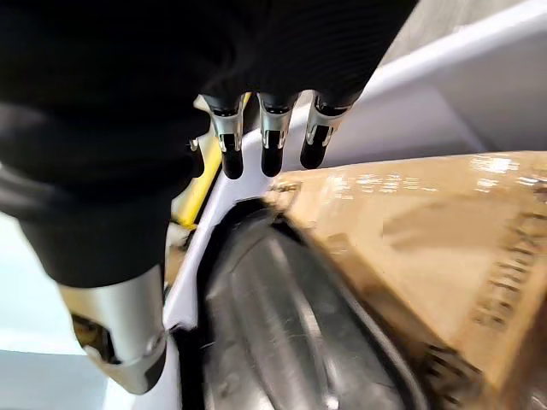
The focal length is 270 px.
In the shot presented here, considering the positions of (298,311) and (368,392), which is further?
(298,311)

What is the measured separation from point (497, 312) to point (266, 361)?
130mm

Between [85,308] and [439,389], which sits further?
[439,389]

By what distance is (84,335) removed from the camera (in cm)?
7.2

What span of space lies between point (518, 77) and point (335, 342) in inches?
7.18

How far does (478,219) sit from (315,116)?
0.103 m

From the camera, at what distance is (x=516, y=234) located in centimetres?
12.9

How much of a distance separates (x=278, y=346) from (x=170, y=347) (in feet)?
0.518

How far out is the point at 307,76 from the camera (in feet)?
0.248

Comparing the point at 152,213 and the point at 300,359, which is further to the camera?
the point at 300,359

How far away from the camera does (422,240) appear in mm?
157

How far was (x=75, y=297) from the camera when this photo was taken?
65 millimetres

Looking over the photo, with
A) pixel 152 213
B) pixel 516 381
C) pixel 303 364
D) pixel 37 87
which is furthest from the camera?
pixel 303 364

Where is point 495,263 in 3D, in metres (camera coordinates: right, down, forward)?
(0.113, 0.022, 0.130)

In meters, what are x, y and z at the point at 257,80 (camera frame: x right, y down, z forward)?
(-0.001, -0.038, 0.075)

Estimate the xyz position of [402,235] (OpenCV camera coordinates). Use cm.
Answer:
(8.7, 1.1, 16.6)

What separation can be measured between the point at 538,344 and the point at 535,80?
0.139 metres

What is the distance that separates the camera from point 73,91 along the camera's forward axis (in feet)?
0.138

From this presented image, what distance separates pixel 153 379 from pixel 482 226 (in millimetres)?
166

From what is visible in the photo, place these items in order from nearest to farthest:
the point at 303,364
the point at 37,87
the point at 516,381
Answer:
the point at 37,87, the point at 516,381, the point at 303,364

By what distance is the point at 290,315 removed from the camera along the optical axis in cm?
18.2

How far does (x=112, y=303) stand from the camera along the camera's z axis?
6.8cm

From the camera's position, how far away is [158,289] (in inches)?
2.98
